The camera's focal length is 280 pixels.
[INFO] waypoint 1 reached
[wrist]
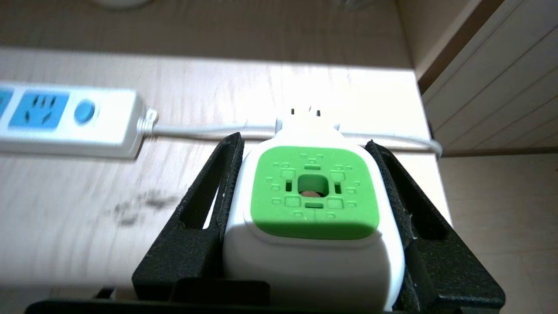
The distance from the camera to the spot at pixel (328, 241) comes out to 0.070 m.
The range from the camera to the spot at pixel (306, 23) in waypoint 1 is 0.345 m.
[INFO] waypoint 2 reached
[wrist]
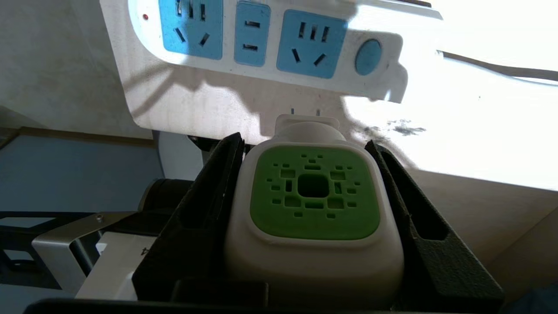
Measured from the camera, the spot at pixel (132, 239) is 0.382 m away.
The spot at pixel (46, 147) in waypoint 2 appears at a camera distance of 1.212 m.
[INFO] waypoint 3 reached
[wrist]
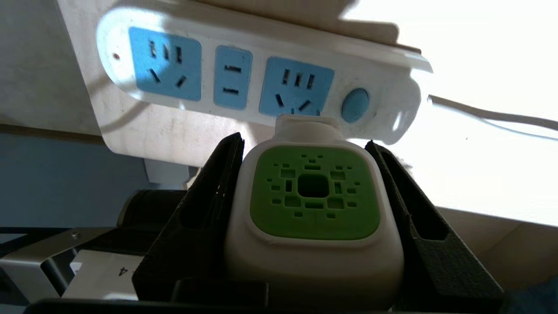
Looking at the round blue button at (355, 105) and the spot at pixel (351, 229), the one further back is the round blue button at (355, 105).
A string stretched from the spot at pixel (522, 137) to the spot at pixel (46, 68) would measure 1.374 m.
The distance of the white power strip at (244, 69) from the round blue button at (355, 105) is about 0.070 m.
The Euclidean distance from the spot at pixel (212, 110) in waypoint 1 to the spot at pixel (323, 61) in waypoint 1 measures 0.138 m.
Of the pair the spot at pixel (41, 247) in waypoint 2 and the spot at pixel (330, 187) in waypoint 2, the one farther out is the spot at pixel (41, 247) in waypoint 2.
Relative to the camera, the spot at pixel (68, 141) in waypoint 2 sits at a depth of 1.251 m.
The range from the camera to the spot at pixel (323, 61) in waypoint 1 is 0.319 m.
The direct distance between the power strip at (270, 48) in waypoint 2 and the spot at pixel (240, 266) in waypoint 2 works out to 0.155 m.
